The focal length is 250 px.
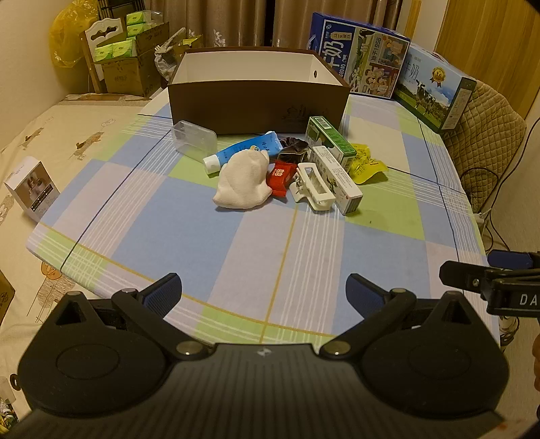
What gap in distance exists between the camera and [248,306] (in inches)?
10.82

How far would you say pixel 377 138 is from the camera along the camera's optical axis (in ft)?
1.727

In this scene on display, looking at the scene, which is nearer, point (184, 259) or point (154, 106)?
point (184, 259)

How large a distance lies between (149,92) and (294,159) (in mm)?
1204

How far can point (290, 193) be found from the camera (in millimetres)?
394

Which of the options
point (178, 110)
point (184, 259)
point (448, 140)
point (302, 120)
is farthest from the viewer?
point (448, 140)

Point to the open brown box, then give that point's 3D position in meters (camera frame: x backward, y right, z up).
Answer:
[258, 101], at (-0.429, -0.010, 0.207)

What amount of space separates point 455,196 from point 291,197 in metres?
0.381

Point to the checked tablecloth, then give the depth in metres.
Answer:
(236, 242), 0.329 metres

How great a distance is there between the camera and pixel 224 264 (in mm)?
307

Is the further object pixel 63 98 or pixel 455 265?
pixel 63 98

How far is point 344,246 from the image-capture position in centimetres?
33.9

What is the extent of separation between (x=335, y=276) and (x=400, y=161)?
1.098 ft

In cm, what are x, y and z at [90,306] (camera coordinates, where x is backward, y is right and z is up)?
(-7.1, -6.3, -3.3)

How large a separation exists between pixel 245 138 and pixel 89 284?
37.8 cm

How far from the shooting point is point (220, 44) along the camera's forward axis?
5.129ft

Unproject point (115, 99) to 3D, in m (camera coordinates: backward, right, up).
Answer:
(-1.123, -0.832, 0.644)

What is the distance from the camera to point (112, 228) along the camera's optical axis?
1.057 ft

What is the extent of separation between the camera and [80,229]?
0.312 m
